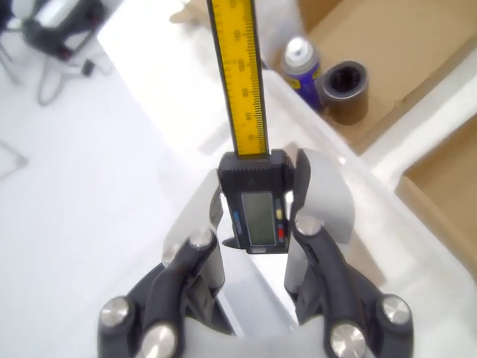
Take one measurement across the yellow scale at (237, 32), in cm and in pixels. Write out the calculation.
True span ≈ 1.5 cm
Endpoints: (213, 36), (256, 30)
Apparent span = √((256 - 213)² + (36 - 30)²) = 43 px
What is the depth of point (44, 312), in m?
1.545
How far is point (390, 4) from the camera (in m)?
0.347
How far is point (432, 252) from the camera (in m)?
0.269
